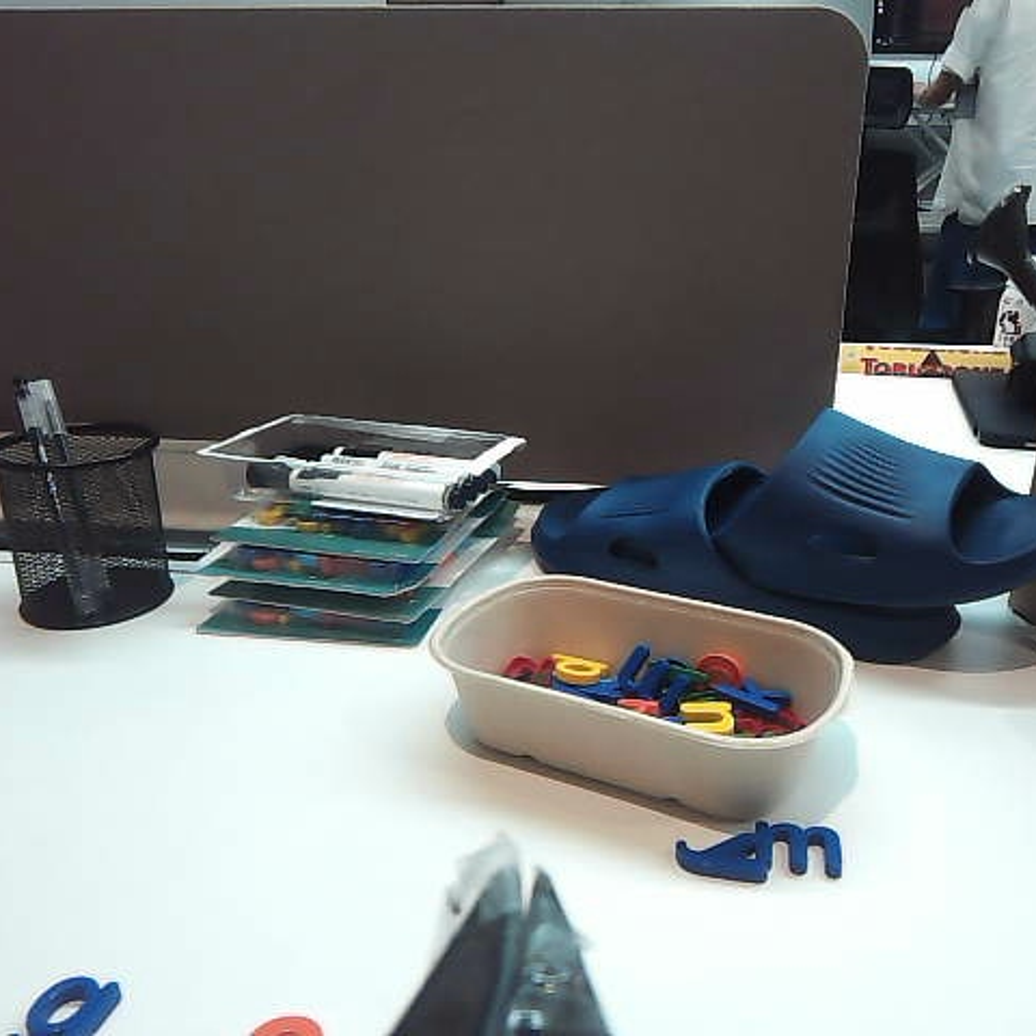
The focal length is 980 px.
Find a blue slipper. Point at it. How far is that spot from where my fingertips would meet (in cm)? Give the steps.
Where the fingertips would meet: pixel (520, 897), depth ≈ 9.6 cm
Blue slipper: pixel (881, 519), depth ≈ 51.4 cm
Forward = object depth - fingertip depth = 51.4 - 9.6 = 41.8 cm
Right of the fingertips ≈ 15.0 cm
Down from the fingertips ≈ -3.5 cm
Straight-line distance = √(forward² + right² + down²) = √(41.8² + 15.0² + (-3.5)²) = 44.5 cm
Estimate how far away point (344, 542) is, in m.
0.572
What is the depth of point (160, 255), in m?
0.709
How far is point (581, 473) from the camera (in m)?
0.746
